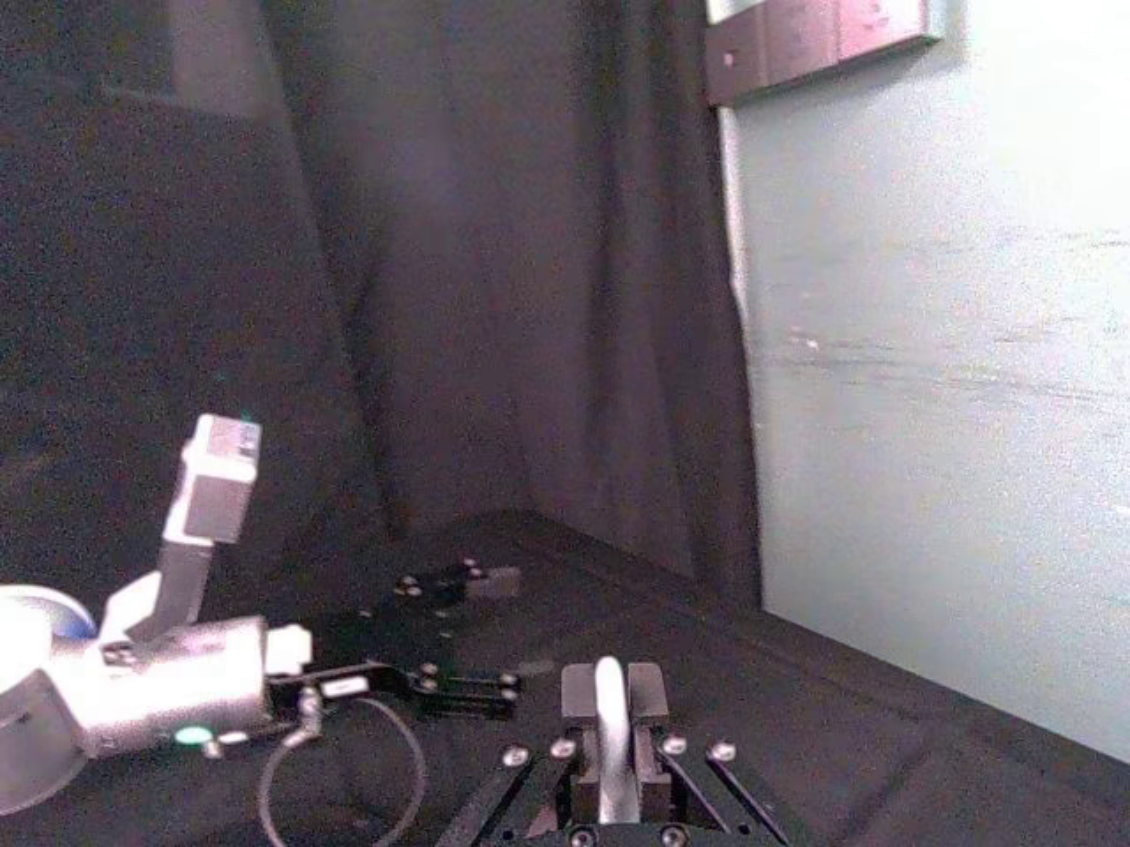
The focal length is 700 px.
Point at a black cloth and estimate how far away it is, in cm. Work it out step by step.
Pixel: (512, 157)
Endpoints: (345, 320), (726, 277)
Span in pixels = √((726 - 345)² + (320 - 277)²) = 383 px
True span ≈ 47.1 cm
Distance = focal length · true span / span in pixels = 700 · 47.1 / 383 = 86.1 cm
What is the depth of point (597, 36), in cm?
81.3
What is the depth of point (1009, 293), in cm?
66.0
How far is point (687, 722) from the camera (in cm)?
47.4
